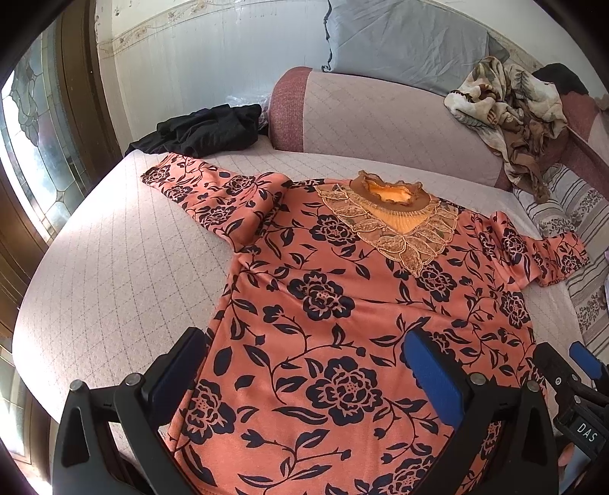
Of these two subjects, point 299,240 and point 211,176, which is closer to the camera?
point 299,240

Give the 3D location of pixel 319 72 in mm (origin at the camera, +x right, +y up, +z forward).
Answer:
(45, 555, 524)

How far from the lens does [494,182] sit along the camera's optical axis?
0.528 m

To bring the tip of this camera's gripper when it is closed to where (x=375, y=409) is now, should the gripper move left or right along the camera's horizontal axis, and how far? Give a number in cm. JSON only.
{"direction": "right", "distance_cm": 7.0}

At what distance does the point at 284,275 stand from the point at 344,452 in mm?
208

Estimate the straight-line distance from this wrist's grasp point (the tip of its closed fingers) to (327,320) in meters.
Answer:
0.131

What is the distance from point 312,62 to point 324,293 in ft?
2.609

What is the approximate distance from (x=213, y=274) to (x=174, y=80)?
934 millimetres

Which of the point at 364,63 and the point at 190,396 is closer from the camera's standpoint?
the point at 190,396

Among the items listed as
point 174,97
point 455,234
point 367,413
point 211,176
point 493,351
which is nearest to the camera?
point 367,413

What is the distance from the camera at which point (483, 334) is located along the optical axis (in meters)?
0.233

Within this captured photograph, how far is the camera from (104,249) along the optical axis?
31.5 cm

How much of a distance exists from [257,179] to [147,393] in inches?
15.20

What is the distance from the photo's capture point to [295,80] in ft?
1.656

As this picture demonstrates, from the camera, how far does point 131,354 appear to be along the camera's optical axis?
20.8 cm

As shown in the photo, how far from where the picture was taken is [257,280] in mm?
288

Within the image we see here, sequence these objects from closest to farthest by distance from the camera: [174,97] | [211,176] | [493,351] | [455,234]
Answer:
[493,351] → [455,234] → [211,176] → [174,97]

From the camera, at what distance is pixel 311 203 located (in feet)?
1.291

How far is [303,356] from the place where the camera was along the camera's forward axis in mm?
225

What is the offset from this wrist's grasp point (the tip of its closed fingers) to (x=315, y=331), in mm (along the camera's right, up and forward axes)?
(13, -40, 109)

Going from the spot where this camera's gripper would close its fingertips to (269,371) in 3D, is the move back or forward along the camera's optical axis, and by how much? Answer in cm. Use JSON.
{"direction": "forward", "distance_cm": 8.4}

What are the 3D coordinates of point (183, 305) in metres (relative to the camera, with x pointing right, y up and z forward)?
(-0.151, -0.056, 0.262)

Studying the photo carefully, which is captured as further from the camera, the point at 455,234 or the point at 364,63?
the point at 364,63

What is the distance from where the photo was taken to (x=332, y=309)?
26.4 cm

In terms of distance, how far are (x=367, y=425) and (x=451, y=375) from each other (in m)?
0.158

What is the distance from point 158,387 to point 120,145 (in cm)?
126.3

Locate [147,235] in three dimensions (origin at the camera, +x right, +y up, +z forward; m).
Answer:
(-0.271, 0.043, 0.339)
